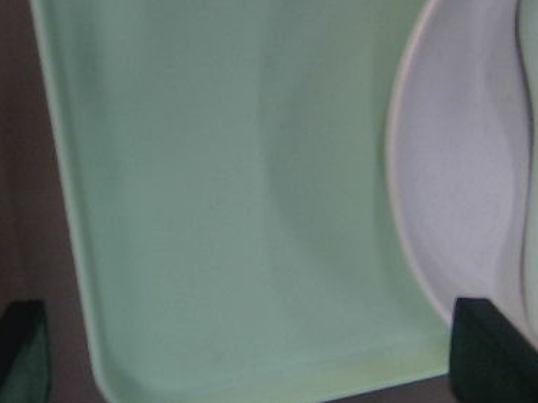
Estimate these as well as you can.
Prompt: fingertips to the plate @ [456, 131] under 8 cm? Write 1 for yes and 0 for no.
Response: 0

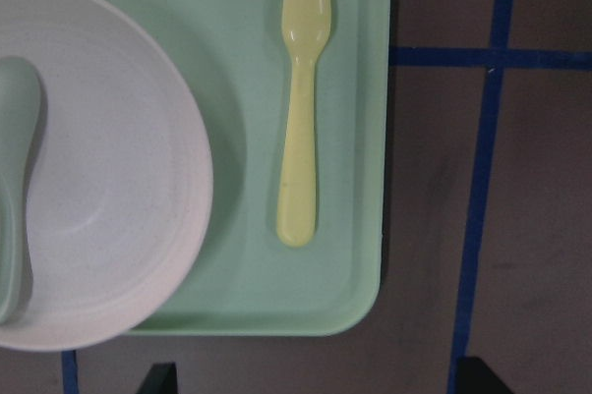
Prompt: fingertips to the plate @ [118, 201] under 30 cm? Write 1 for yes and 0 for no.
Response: 1

